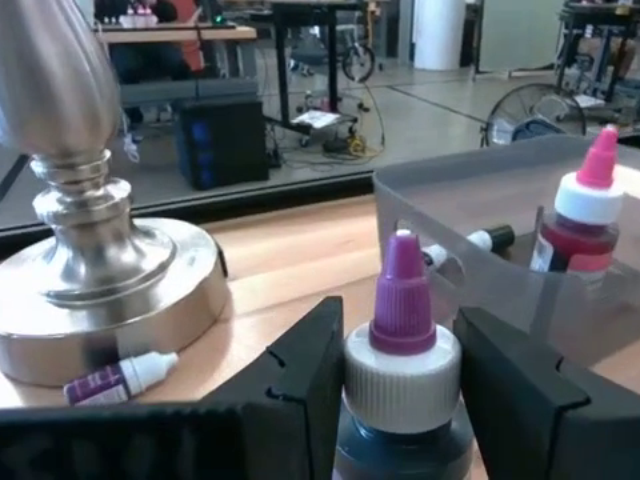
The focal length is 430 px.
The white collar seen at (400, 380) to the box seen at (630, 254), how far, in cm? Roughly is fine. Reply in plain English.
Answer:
Close to 29 cm.
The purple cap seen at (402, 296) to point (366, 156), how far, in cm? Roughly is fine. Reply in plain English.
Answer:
Close to 309 cm.
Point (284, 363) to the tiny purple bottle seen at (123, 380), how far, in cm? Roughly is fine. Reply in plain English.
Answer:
Close to 17 cm.
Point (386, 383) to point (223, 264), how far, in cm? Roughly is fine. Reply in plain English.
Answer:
Close to 22 cm.
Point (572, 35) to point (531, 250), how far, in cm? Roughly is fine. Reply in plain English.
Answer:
Close to 421 cm.
